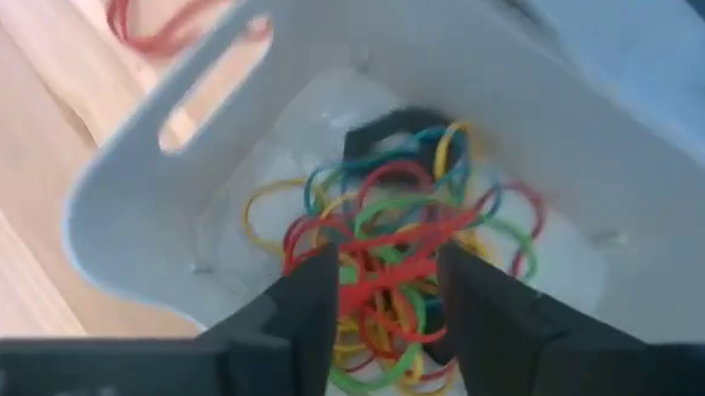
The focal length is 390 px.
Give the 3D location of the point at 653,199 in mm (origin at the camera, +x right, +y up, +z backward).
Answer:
(114, 0, -148)

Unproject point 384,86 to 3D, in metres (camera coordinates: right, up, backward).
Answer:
(0.016, 0.056, -0.197)

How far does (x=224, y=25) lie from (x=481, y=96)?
10.3 cm

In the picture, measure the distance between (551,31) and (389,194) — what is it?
0.134m

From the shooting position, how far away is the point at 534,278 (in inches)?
7.36

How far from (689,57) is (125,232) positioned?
0.294 m

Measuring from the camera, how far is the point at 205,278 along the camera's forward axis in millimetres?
175

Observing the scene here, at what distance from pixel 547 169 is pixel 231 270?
14.9 centimetres

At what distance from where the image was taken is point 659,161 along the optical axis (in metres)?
0.133

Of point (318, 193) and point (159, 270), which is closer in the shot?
point (159, 270)

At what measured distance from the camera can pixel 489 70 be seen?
5.78 inches

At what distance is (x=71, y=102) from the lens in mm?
189

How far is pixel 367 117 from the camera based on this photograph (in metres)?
0.196

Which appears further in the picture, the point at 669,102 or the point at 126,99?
the point at 669,102

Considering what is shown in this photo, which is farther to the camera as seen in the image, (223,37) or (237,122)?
(237,122)

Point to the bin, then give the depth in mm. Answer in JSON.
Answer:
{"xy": [146, 191], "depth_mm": 127}

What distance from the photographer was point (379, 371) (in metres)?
0.173

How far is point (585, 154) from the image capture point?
0.151 m
